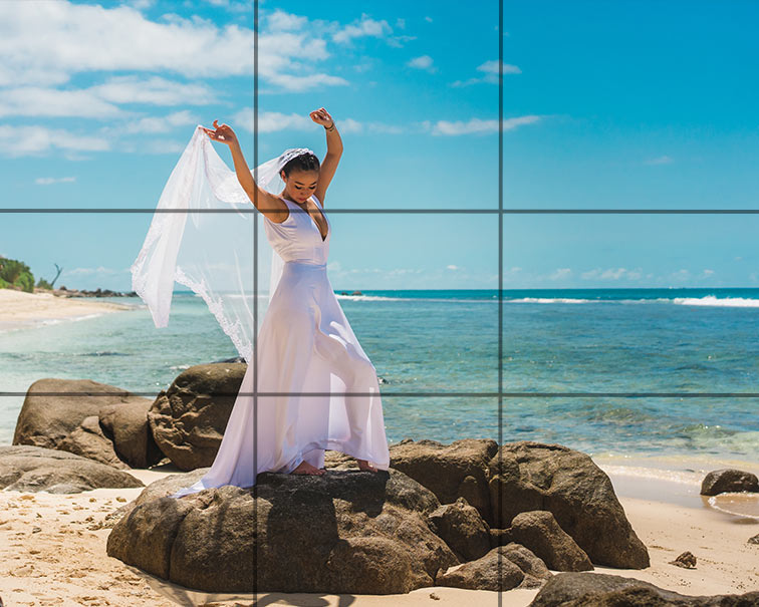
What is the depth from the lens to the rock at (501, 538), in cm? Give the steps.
Edges: (490, 538), (512, 533)
Physical span parallel to the image plane ≈ 11.2 cm
Span in the image = √((512 − 490)² + (538 − 533)²) = 23 px
Focal length ≈ 800 px
Distance = focal length × physical span ÷ span in the image = 800 × 11.2 ÷ 23 = 389.6 cm
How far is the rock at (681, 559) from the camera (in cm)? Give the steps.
Edges: (669, 563), (697, 563)
Physical span parallel to the image plane ≈ 16.1 cm
Span in the image = 697 − 669 = 28 px
Distance = focal length × physical span ÷ span in the image = 800 × 16.1 ÷ 28 = 460.0 cm
